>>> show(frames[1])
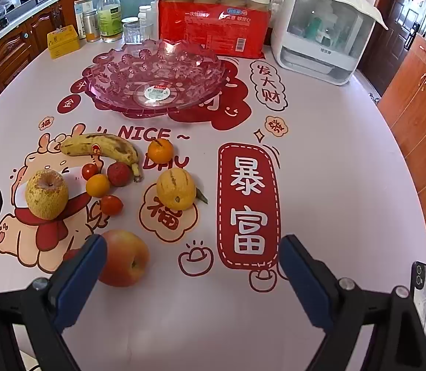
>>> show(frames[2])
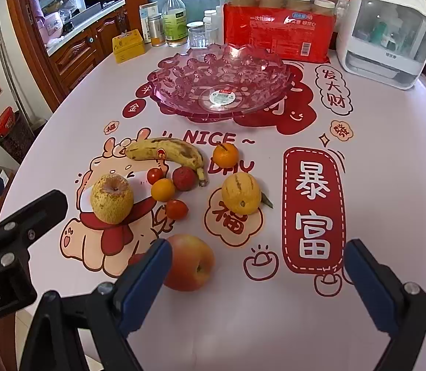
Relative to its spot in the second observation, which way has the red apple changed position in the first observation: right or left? Left
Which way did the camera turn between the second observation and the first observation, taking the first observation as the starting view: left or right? Left
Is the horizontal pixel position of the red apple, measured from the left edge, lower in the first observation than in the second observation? Yes
